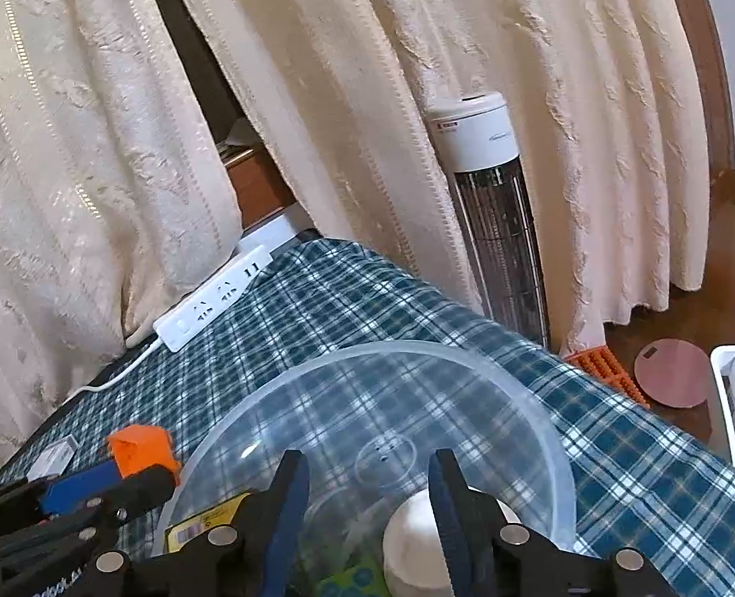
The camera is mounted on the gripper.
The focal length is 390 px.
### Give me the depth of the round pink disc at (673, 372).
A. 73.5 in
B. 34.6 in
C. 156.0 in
B

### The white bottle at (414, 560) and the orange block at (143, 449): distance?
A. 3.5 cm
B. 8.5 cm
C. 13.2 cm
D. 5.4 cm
C

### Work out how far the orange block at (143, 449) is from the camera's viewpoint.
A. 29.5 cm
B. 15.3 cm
B

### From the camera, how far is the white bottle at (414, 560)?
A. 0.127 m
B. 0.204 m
A

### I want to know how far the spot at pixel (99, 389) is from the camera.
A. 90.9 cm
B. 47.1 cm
B

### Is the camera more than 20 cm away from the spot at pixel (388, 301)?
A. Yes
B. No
A

